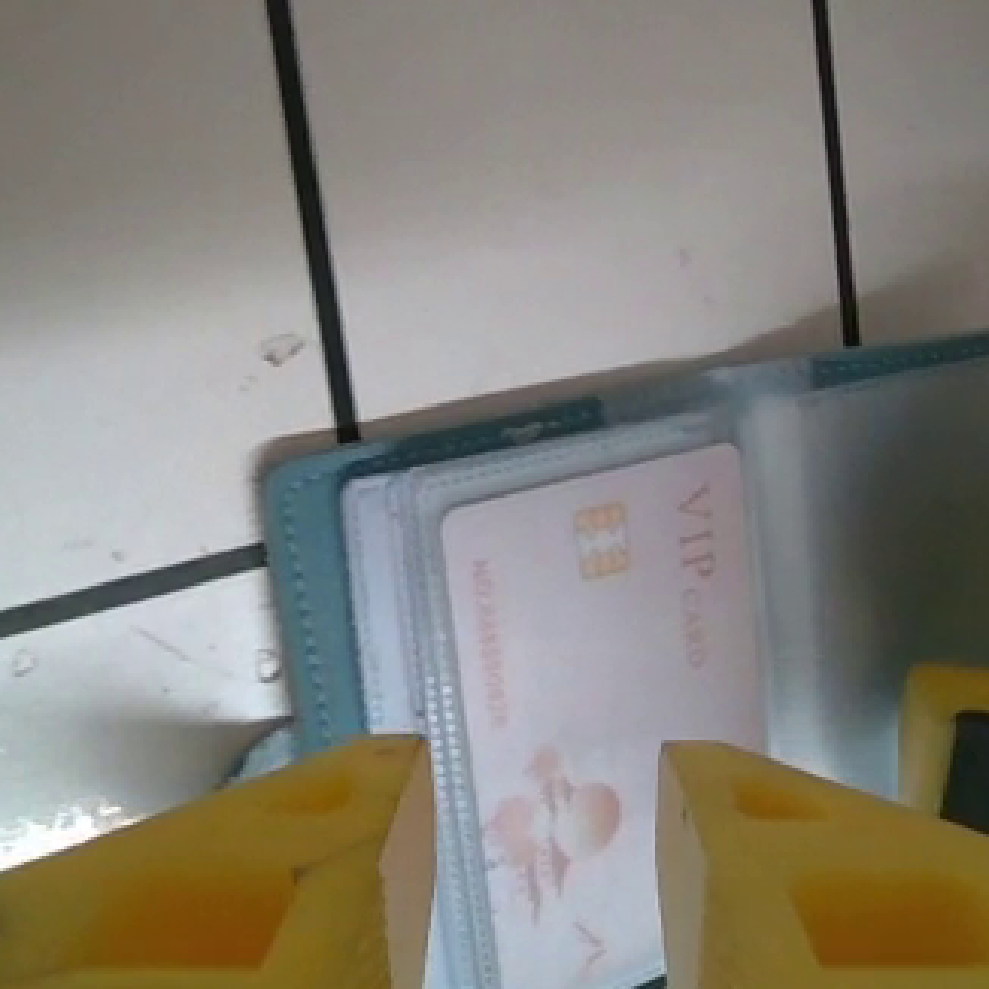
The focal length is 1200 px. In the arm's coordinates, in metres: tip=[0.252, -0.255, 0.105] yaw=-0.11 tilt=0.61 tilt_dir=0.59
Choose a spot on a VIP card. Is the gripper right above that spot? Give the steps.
VIP card: at (596, 641)
Spot straight below the gripper: (234, 541)
Offset right in the picture: about 0.057 m
Offset up in the picture: about -0.021 m
Picture right, in the arm's axes = (cos(yaw), sin(yaw)) = (cos(-0.11), sin(-0.11)) = (0.994, -0.110)
Picture up, in the arm's axes = (-sin(yaw), cos(yaw)) = (0.110, 0.994)
Move = offset right * picture right + offset up * picture up = 0.057 * (0.994, -0.110) + (-0.021) * (0.110, 0.994) = (0.054, -0.027) m
Target = tip + move = (0.252, -0.255) + (0.054, -0.027) = (0.306, -0.282) m
Distance to move = sqrt(0.054^2 + (-0.027)^2) = 0.060 m
Lined up (within 0.02 m)? 0.060 >= 0.02, so no
